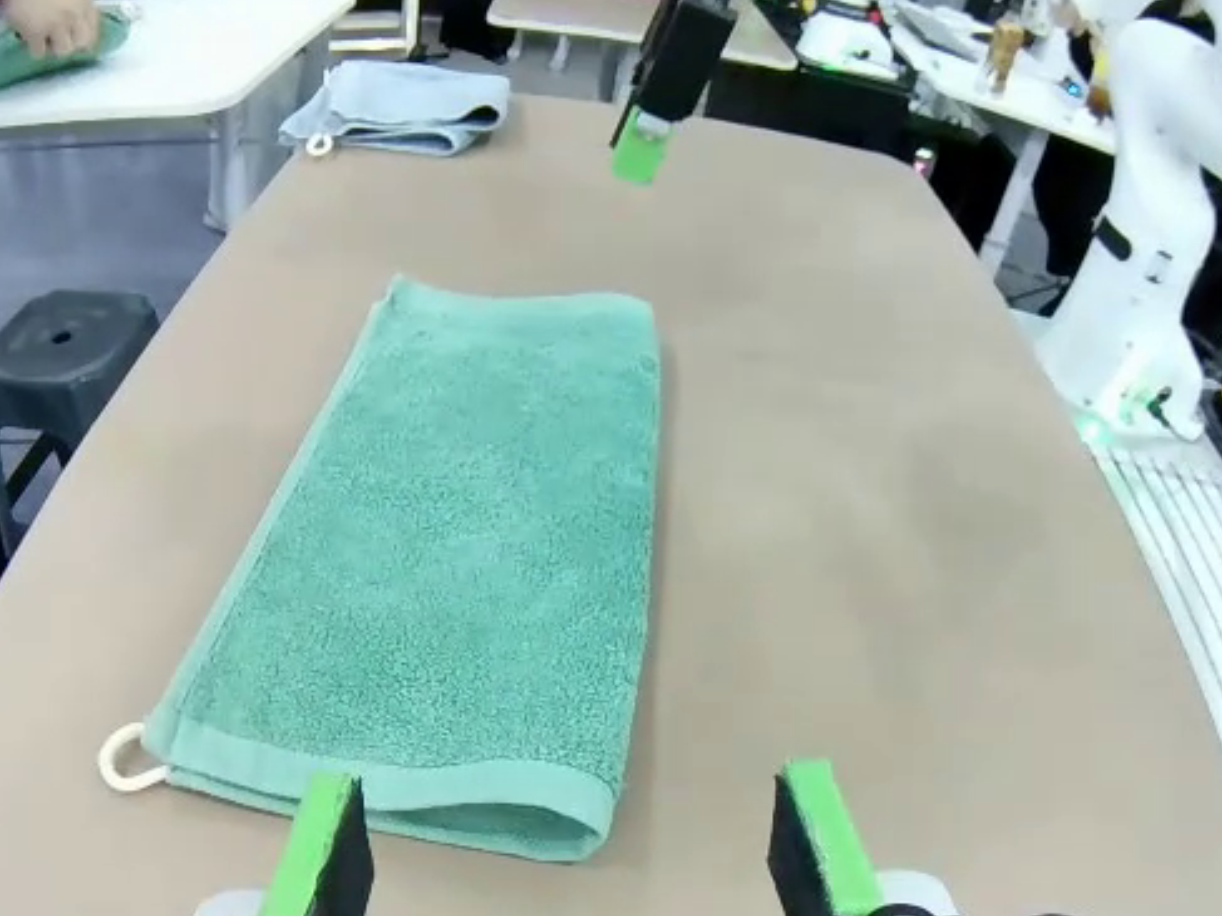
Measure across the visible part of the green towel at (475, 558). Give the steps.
Actual size ≈ 17.9 cm
Opposite edges: (261, 521), (649, 589)
Apparent size = sqrt((649 - 261)^2 + (589 - 521)^2) = 394 px
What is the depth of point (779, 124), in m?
1.704
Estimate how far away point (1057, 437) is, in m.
0.541
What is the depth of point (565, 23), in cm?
151.4
